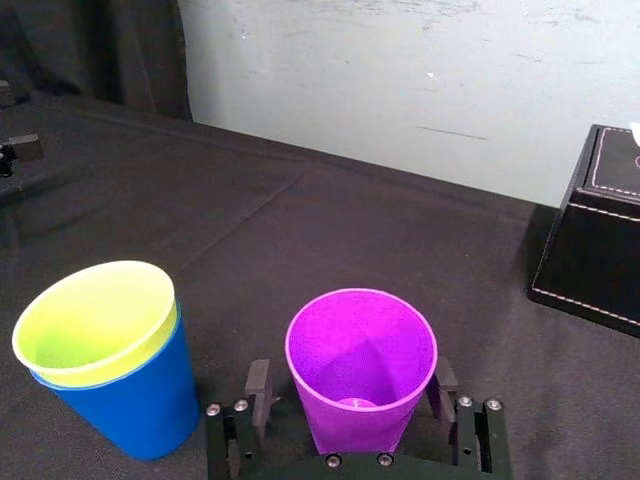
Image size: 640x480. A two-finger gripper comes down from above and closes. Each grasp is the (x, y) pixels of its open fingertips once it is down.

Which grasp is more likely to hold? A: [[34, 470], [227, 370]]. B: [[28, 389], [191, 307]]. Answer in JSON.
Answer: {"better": "B", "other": "slips"}

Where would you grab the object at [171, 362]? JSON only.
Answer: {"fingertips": [[17, 406], [201, 307]]}

